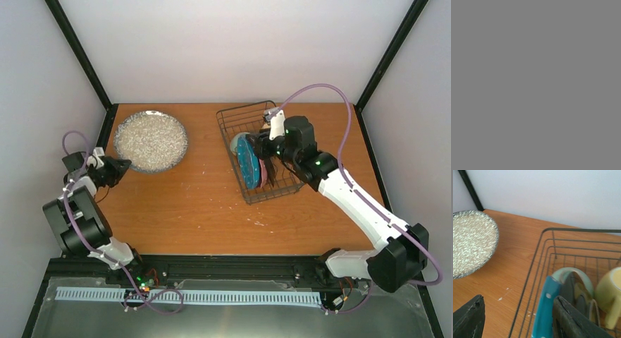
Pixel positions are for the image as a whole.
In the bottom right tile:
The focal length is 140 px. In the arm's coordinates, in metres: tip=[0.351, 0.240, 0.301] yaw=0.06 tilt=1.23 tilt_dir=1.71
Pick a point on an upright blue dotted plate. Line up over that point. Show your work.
Upright blue dotted plate: at (543, 317)
Spot straight below the gripper: (536, 332)
Offset right in the picture: about 0.011 m
Offset up in the picture: about 0.018 m
Picture right, in the arm's axes = (cos(yaw), sin(yaw)) = (cos(0.06), sin(0.06)) = (0.998, 0.060)
Picture up, in the arm's axes = (-sin(yaw), cos(yaw)) = (-0.060, 0.998)
Move = offset right * picture right + offset up * picture up = 0.011 * (0.998, 0.060) + 0.018 * (-0.060, 0.998) = (0.010, 0.019) m
New position = tip + move = (0.351, 0.240) + (0.010, 0.019) = (0.361, 0.259) m
Distance to move = sqrt(0.010^2 + 0.019^2) = 0.021 m
Lined up already (within 0.02 m)? 0.021 >= 0.02, so no
